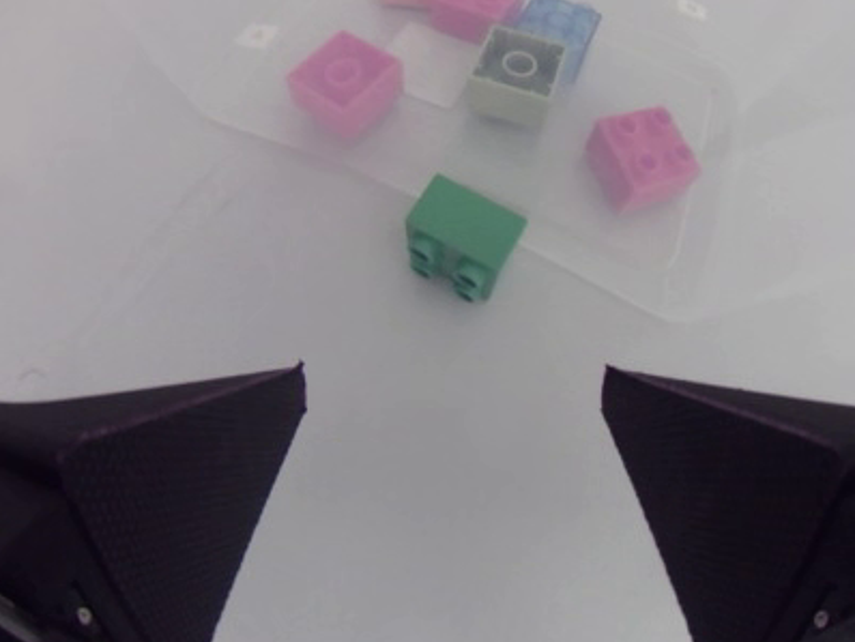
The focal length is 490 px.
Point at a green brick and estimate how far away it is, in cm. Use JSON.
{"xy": [462, 235], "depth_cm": 14.2}
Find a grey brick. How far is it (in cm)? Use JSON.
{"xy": [514, 74], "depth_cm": 17.4}
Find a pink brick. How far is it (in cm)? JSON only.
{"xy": [639, 153], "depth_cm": 16.7}
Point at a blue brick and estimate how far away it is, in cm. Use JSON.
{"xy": [559, 24], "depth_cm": 18.6}
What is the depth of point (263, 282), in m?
0.164
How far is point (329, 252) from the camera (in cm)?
17.0
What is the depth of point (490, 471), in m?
0.146
